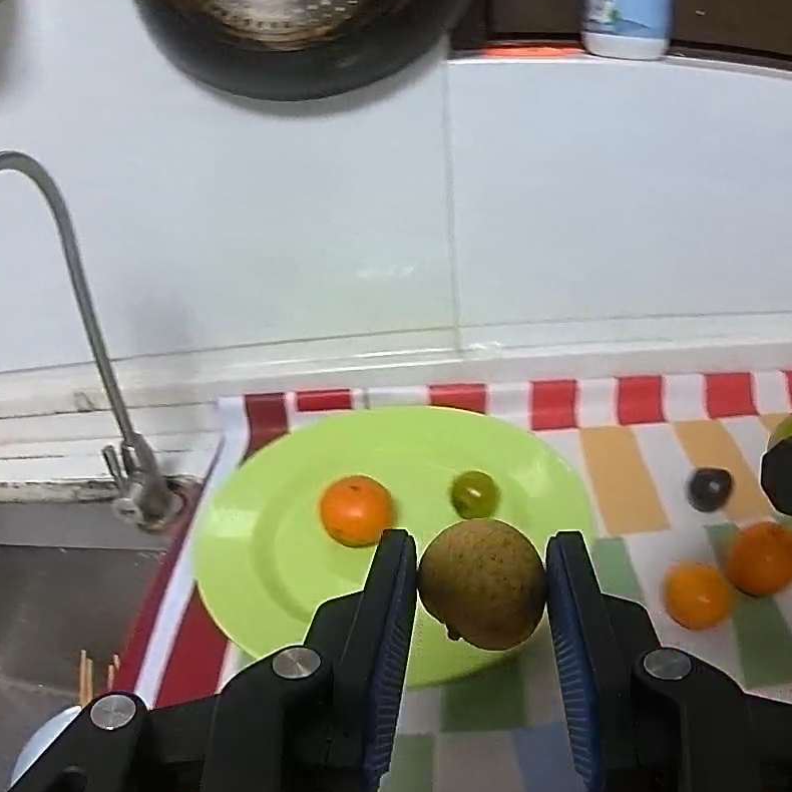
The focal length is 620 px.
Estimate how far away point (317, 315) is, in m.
0.420
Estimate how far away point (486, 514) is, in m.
0.346
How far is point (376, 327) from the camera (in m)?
0.430
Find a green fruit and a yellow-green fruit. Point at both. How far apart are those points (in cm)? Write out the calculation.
Green fruit: at (473, 491), depth ≈ 33.8 cm
Yellow-green fruit: at (484, 586), depth ≈ 11.2 cm
Offset in the image plane ≈ 1.9 cm
Depth offset = 33.8 - 11.2 = 22.6 cm
Straight-line distance = sqrt(offset in the image plane^2 + depth offset^2) = sqrt(1.9^2 + 22.6^2) = 22.7 cm
